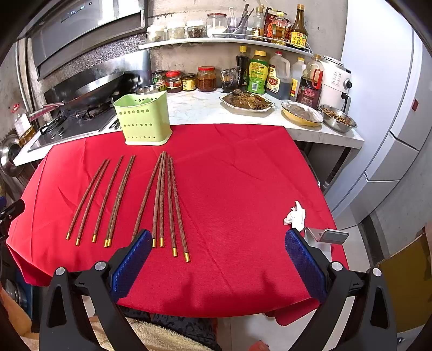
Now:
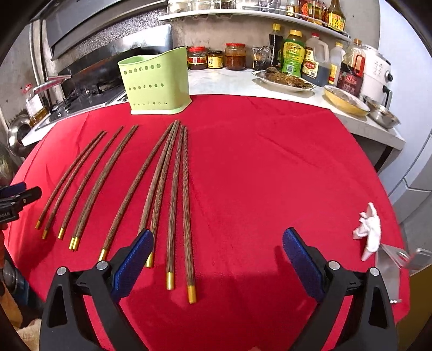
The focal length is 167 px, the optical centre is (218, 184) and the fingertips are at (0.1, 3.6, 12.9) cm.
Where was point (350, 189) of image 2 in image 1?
[290, 194]
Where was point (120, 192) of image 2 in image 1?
[134, 208]
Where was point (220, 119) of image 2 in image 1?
[194, 148]
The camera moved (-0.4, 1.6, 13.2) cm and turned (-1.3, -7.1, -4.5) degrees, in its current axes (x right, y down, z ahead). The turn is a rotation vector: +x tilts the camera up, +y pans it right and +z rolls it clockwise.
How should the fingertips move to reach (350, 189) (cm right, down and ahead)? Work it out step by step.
Match in image 1: (290, 194)
Lens distortion: too large to triangulate
Depth: about 18.4 cm
Right of the camera: about 19.1 cm
Down from the camera: about 0.7 cm
From the fingertips = (right, down, depth) - fingertips = (19.1, 0.7, 18.4) - (0.1, 3.6, 12.9) = (19.0, -2.9, 5.5) cm
Between the fingers? no
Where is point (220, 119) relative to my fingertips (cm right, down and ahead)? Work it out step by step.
Match in image 1: (194, 148)
Lens distortion: too large to triangulate
Depth: about 28.8 cm
Right of the camera: about 0.4 cm
Down from the camera: about -12.0 cm
From the fingertips = (right, down, depth) - fingertips = (0.4, -12.0, 28.8) - (0.1, 3.6, 12.9) = (0.3, -15.6, 15.9) cm
Between the fingers? no
